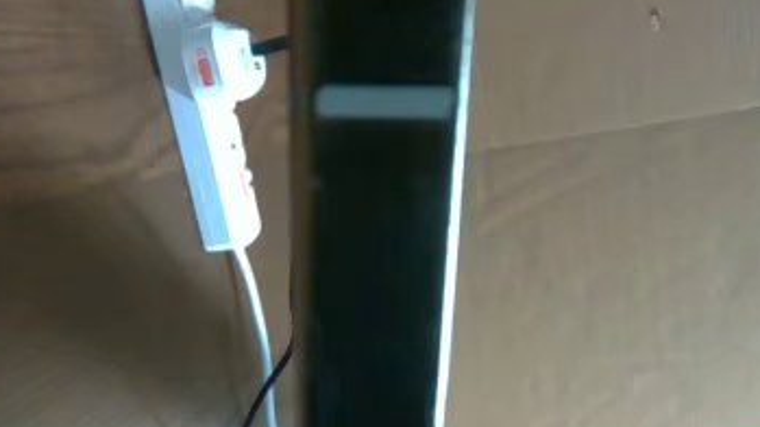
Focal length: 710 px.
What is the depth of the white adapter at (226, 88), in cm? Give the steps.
Physical size: about 6.7 cm
Edge pixels: (169, 103), (264, 79)
Size in the image = sqrt((264 - 169)^2 + (103 - 79)^2) = 98 px
Distance from the camera = focal length * physical size / size in the image = 710 * 6.7 / 98 = 48.5 cm
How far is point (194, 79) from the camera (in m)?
0.458
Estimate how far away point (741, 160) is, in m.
0.796
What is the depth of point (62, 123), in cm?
37.8
